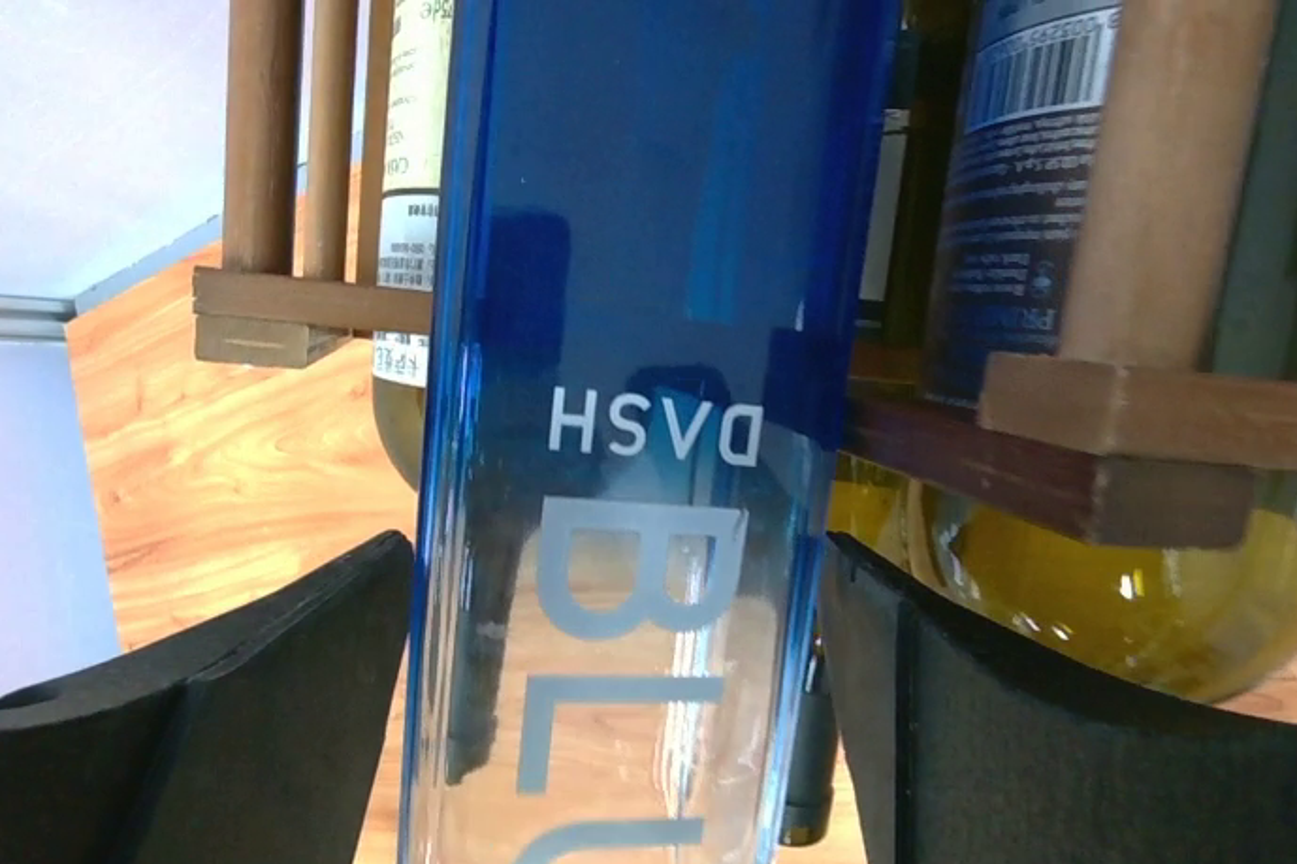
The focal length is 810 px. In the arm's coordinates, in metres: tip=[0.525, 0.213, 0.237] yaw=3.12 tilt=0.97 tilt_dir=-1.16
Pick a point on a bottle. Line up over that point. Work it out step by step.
Bottle: at (652, 272)
Where the gripper would land: (615, 553)
Gap right in the picture ≈ 0.027 m
Gap up in the picture ≈ 0.044 m
Picture right, in the arm's axes = (cos(yaw), sin(yaw)) = (cos(3.12), sin(3.12)) = (-1.000, 0.022)
Picture up, in the arm's axes = (-sin(yaw), cos(yaw)) = (-0.022, -1.000)
Move = gap right * picture right + gap up * picture up = 0.027 * (-1.000, 0.022) + 0.044 * (-0.022, -1.000) = (-0.028, -0.043) m
Goal = tip + move = (0.525, 0.213) + (-0.028, -0.043) = (0.497, 0.170) m
Distance to move = sqrt((-0.028)^2 + (-0.043)^2) = 0.051 m
Lined up before moving (within 0.02 m)? 0.051 >= 0.02, so no
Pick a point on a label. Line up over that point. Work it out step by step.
Label: at (418, 66)
Where the gripper would land: (615, 553)
Gap right in the picture ≈ -0.063 m
Gap up in the picture ≈ 0.109 m
Picture right, in the arm's axes = (cos(yaw), sin(yaw)) = (cos(3.12), sin(3.12)) = (-1.000, 0.022)
Picture up, in the arm's axes = (-sin(yaw), cos(yaw)) = (-0.022, -1.000)
Move = gap right * picture right + gap up * picture up = -0.063 * (-1.000, 0.022) + 0.109 * (-0.022, -1.000) = (0.061, -0.110) m
Goal = tip + move = (0.525, 0.213) + (0.061, -0.110) = (0.586, 0.103) m
Distance to move = sqrt(0.061^2 + (-0.110)^2) = 0.126 m
Lined up before moving (within 0.02 m)? 0.126 >= 0.02, so no
